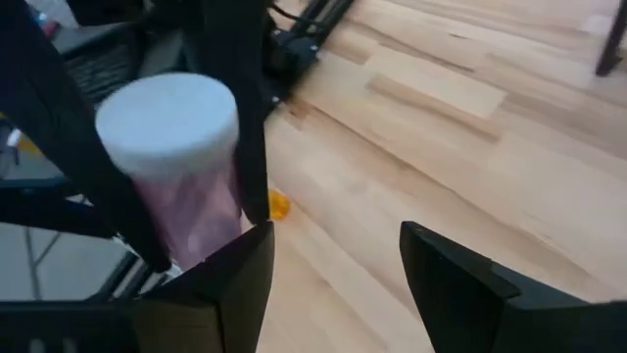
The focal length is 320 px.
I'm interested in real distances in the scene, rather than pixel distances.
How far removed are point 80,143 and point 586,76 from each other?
17.87 inches

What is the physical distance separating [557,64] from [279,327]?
1.531 ft

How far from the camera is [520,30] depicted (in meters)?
0.390

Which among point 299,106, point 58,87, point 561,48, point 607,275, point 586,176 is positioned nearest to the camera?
point 58,87

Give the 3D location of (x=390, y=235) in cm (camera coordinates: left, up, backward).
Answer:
(-9.9, -6.9, -39.0)

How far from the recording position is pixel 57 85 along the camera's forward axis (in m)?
0.064

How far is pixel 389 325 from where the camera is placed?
35.9 cm

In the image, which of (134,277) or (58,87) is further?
(134,277)

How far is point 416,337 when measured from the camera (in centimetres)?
34.1

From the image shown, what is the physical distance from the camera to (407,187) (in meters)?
0.399

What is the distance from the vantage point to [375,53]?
491mm

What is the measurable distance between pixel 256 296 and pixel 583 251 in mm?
347

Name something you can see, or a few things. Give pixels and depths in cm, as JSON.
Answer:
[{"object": "white cap", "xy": [168, 122], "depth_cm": 5.9}]

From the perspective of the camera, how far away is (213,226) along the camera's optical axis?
79mm

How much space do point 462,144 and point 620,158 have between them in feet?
0.463

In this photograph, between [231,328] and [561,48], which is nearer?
[231,328]

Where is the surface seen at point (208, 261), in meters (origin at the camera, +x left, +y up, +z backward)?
(0.024, -0.019, -0.074)

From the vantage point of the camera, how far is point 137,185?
70 mm
